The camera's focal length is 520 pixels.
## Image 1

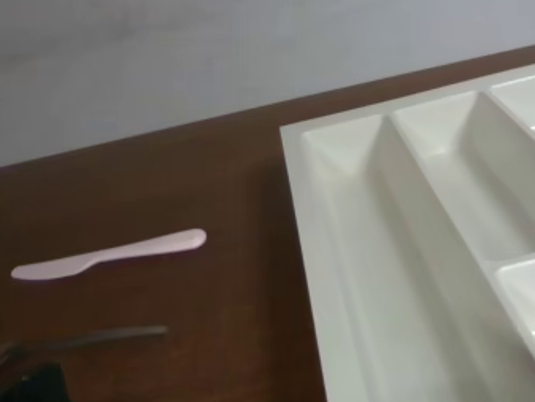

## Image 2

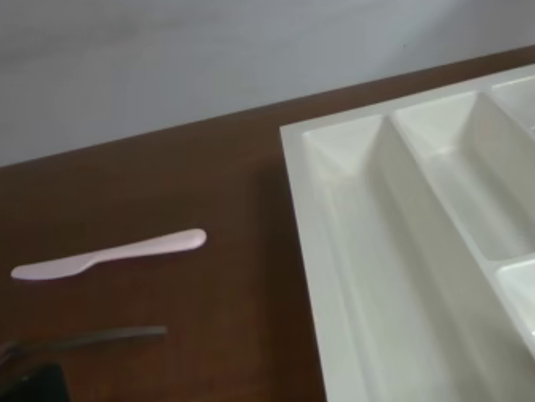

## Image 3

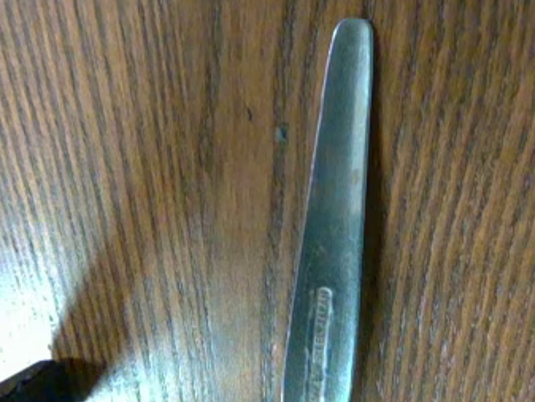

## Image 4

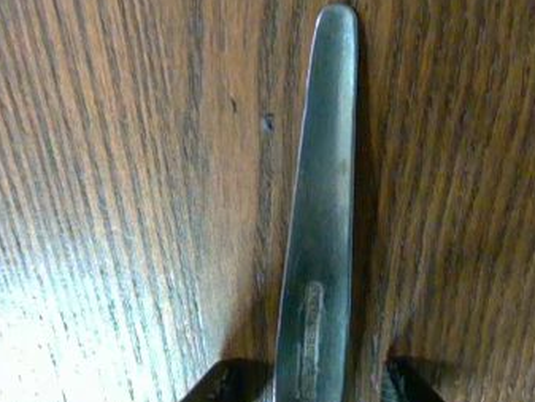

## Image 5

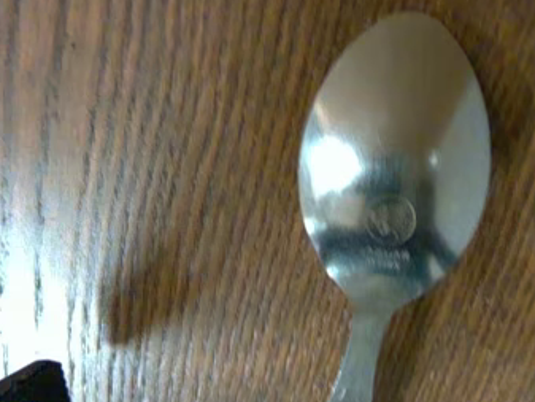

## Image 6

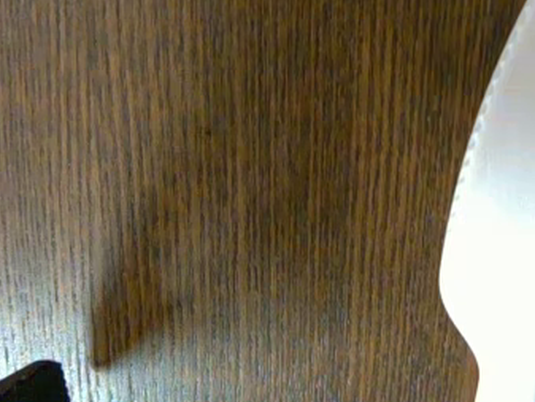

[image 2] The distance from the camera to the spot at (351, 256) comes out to 14.4 in.
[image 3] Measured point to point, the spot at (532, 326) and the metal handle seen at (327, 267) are 1.6 in apart.
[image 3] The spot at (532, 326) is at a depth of 3.5 in.
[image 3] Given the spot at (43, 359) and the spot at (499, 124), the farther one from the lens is the spot at (43, 359).
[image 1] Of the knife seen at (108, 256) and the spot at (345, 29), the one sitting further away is the spot at (345, 29).
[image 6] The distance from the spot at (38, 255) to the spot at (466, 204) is 3.2 in.
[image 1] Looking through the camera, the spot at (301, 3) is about 21.8 in away.
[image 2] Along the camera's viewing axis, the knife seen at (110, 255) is 17.3 in out.
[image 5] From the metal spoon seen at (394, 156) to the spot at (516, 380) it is 2.3 in.
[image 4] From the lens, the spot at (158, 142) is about 3.2 in away.
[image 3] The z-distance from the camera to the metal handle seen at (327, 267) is 3.2 in.
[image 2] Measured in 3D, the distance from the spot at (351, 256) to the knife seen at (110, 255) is 8.0 in.
